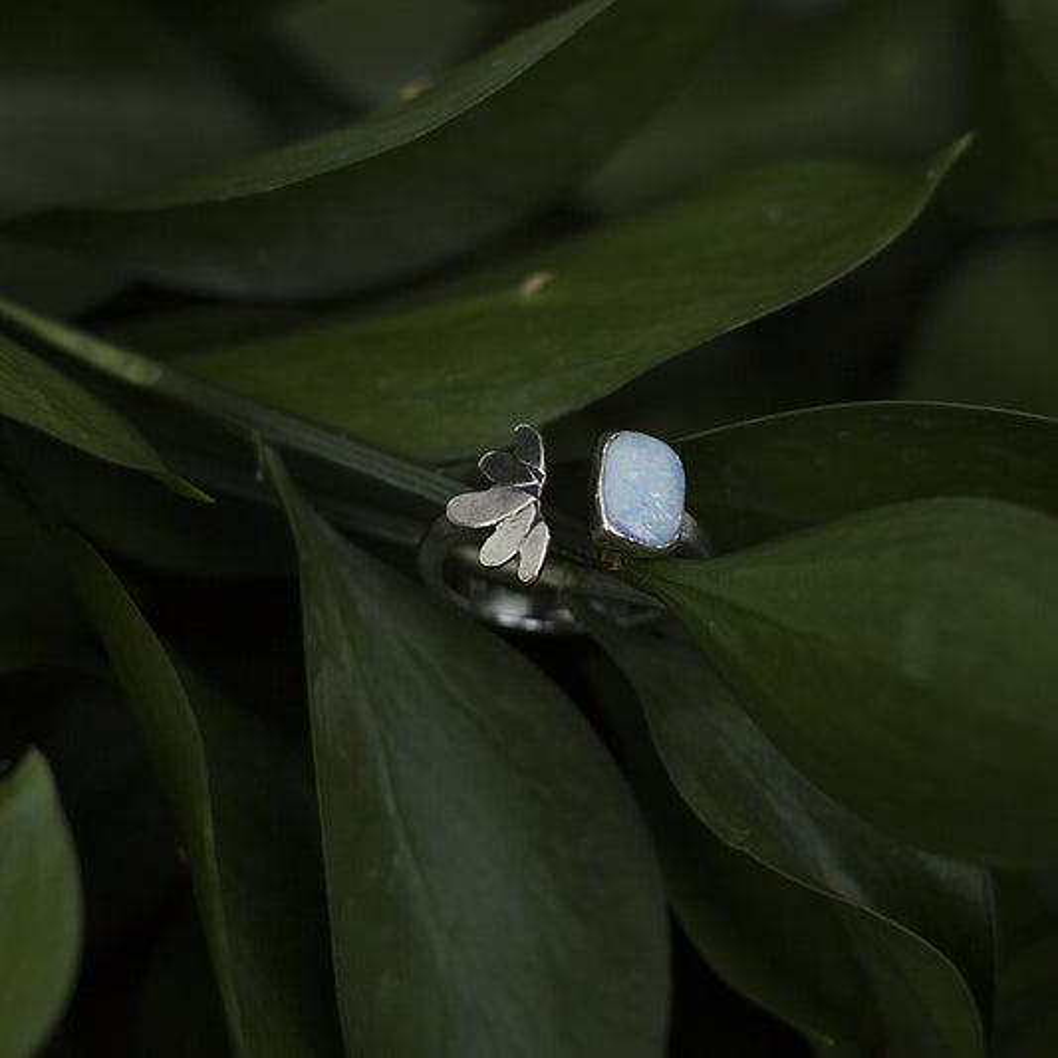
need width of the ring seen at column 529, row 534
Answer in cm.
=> 1.9 cm
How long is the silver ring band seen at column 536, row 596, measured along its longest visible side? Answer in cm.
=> 2.4 cm
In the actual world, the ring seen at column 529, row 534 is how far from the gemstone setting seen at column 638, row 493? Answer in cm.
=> 0.9 cm
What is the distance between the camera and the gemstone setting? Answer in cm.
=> 15.0 cm
